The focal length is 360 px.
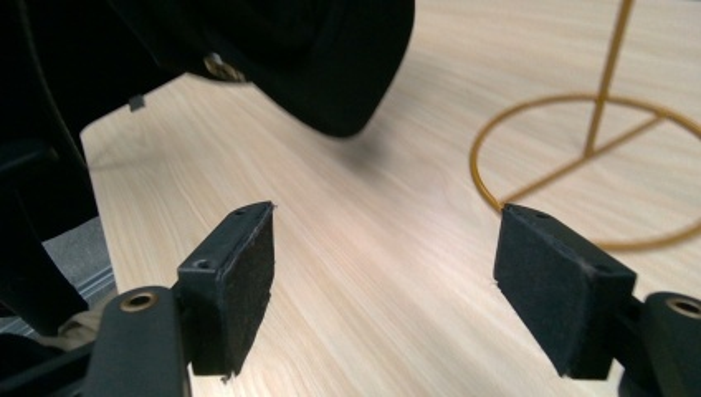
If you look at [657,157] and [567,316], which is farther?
[657,157]

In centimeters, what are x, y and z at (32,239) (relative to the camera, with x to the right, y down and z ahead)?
(-41.0, 5.3, 46.0)

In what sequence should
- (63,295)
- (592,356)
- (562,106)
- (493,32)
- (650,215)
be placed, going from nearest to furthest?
(592,356)
(650,215)
(562,106)
(493,32)
(63,295)

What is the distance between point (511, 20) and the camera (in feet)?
1.39

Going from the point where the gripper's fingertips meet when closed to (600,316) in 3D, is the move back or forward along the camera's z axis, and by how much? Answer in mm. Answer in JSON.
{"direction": "back", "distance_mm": 44}

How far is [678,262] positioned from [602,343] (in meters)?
0.18

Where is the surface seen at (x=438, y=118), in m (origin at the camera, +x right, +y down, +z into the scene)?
(0.083, -0.074, 0.335)

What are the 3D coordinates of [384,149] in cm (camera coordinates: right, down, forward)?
(3.1, -4.4, 32.4)

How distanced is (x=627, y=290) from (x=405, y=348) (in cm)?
15.6

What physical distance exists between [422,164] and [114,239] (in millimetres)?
288

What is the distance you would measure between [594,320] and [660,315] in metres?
0.01

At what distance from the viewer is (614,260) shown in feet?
0.23

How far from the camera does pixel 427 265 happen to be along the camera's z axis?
236mm

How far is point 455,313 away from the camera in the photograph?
21.0 centimetres

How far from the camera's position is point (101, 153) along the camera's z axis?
452 mm

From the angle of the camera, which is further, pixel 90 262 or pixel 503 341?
pixel 90 262

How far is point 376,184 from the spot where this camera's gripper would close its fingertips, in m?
0.19

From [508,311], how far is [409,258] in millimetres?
68

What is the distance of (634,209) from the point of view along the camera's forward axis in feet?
0.74

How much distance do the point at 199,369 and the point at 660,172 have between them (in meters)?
0.29

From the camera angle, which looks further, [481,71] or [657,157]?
[481,71]

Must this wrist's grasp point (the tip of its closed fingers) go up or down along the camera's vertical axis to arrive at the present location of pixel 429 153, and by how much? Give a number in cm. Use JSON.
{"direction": "up", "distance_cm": 4.5}

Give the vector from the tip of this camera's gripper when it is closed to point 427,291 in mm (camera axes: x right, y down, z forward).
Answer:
(39, 52, 111)

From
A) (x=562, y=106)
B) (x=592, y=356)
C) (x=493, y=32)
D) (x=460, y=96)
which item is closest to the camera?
(x=592, y=356)

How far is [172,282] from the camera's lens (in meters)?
0.28

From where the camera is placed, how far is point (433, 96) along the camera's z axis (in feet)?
1.18

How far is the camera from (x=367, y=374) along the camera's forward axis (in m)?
0.20
